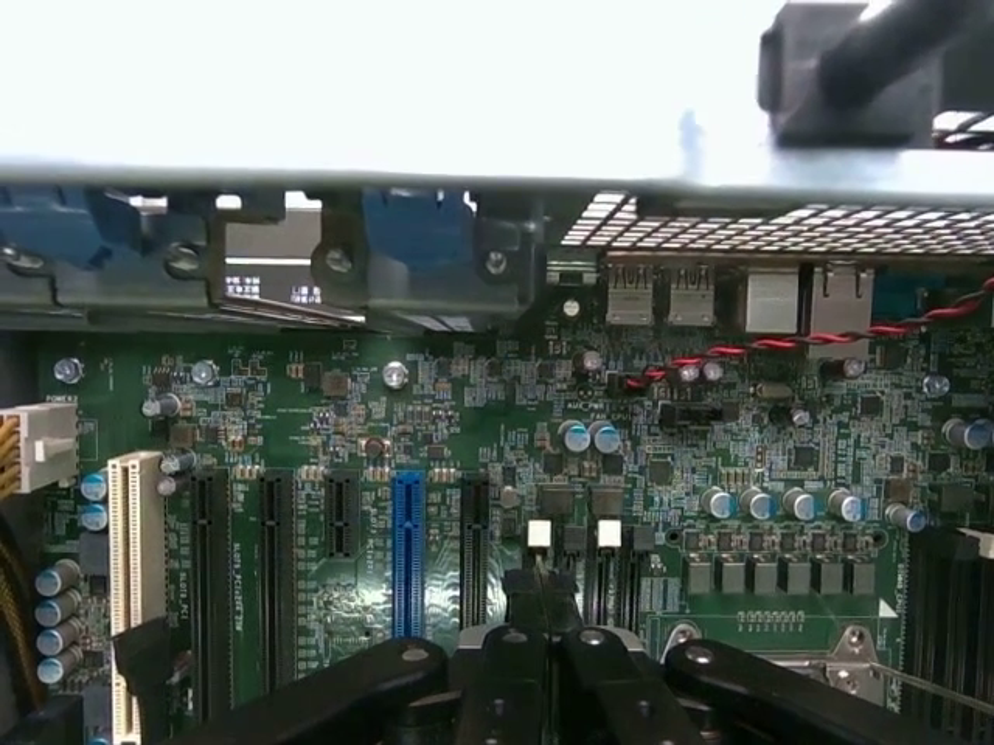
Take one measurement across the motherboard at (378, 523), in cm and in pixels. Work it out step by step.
True size ≈ 29.9 cm
Endpoints: (47, 538), (981, 496)
Apparent size = √((981 - 47)² + (538 - 496)²) = 935 px
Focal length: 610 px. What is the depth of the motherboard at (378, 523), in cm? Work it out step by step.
Distance = focal length · true size / apparent size = 610 · 29.9 / 935 = 19.5 cm
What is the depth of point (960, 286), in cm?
18.2
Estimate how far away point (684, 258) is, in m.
0.159
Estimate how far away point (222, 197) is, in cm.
8.0
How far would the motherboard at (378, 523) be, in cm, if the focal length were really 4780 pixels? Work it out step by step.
Distance = focal length · true size / apparent size = 4780 · 29.9 / 935 = 152.9 cm
